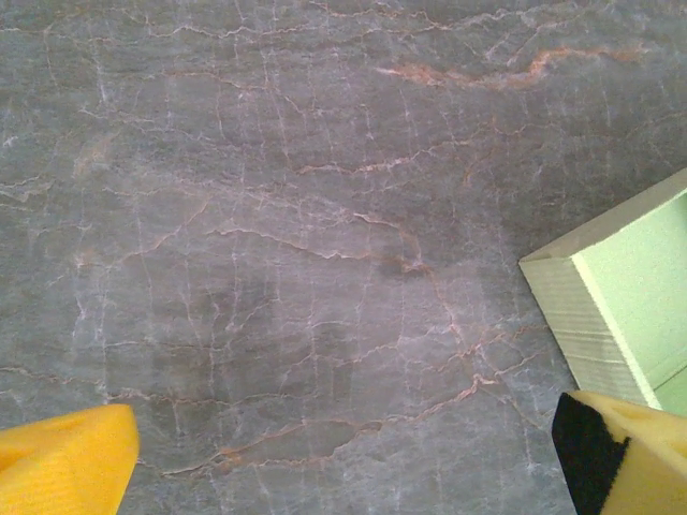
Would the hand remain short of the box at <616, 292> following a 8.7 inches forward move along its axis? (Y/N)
N
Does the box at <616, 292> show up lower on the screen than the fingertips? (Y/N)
N
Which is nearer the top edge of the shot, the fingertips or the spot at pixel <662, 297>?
the spot at pixel <662, 297>
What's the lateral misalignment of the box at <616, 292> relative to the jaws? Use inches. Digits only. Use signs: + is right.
+6.1
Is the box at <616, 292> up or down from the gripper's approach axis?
down
